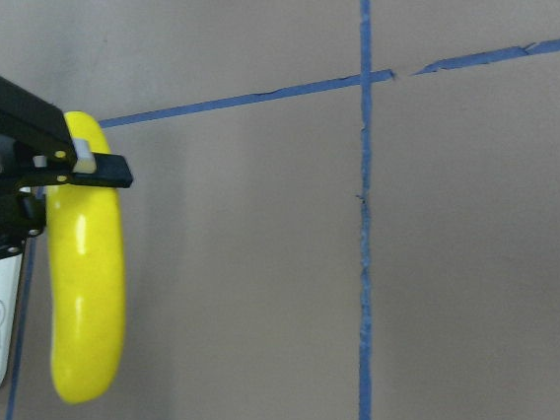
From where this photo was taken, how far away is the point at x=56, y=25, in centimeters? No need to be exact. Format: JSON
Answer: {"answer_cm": 61}
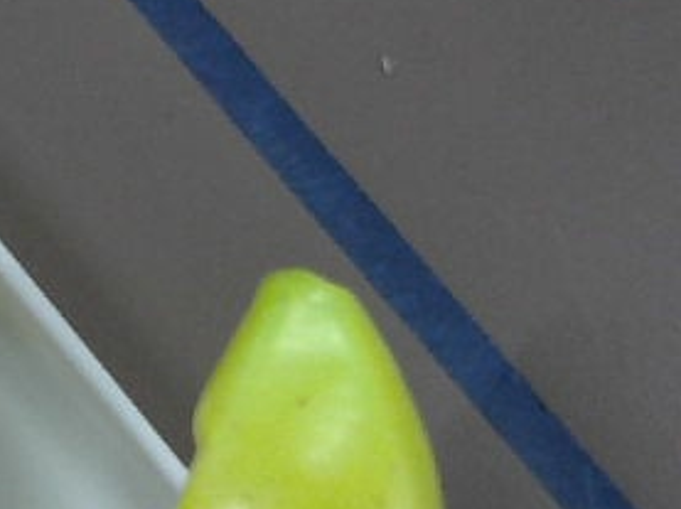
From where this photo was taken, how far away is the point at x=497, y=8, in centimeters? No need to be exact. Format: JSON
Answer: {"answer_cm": 21}
